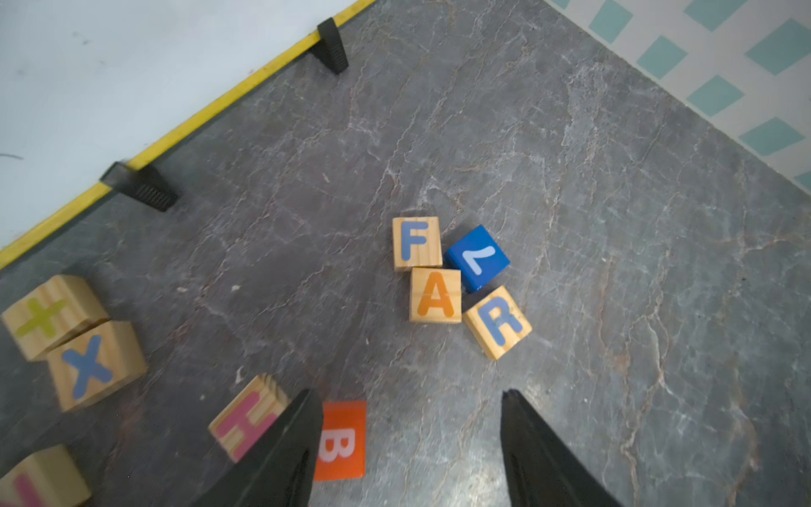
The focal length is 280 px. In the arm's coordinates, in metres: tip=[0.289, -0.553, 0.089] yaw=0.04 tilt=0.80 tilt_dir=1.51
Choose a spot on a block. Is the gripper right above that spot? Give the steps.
Block: pixel (435, 294)
Where the gripper would land: (395, 381)
Gap right in the picture ≈ 0.022 m
Gap up in the picture ≈ 0.045 m
Picture right, in the arm's axes = (cos(yaw), sin(yaw)) = (cos(0.04), sin(0.04)) = (0.999, 0.040)
Picture up, in the arm's axes = (-sin(yaw), cos(yaw)) = (-0.040, 0.999)
Move = gap right × picture right + gap up × picture up = 0.022 × (0.999, 0.040) + 0.045 × (-0.040, 0.999) = (0.020, 0.046) m
New position = tip + move = (0.289, -0.553) + (0.020, 0.046) = (0.309, -0.507) m
Distance to move = √(0.020² + 0.046²) = 0.050 m
Lined up (within 0.02 m)? 0.050 ≥ 0.02, so no
